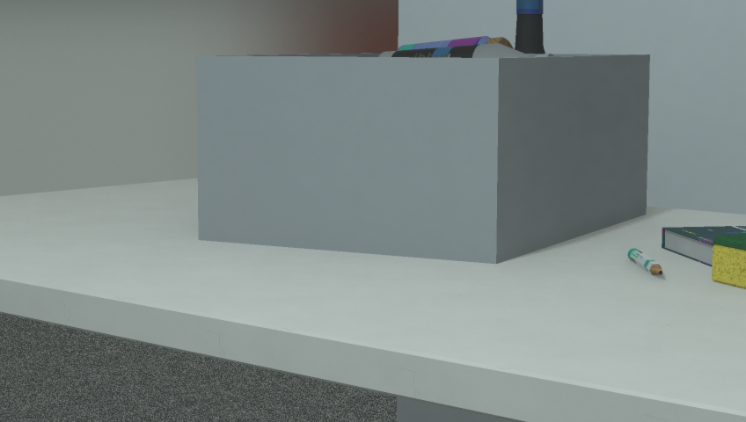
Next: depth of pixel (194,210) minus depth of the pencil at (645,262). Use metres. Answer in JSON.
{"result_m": 0.42}
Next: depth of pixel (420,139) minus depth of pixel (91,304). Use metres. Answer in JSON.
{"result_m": 0.16}
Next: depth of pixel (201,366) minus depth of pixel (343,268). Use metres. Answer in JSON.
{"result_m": 3.42}
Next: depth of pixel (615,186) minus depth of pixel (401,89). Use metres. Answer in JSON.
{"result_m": 0.23}
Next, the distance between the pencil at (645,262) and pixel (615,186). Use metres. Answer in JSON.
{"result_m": 0.30}
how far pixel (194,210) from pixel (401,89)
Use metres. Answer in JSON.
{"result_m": 0.43}
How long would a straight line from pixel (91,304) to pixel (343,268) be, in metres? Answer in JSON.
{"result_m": 0.22}
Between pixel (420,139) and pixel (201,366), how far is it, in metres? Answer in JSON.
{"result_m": 3.46}
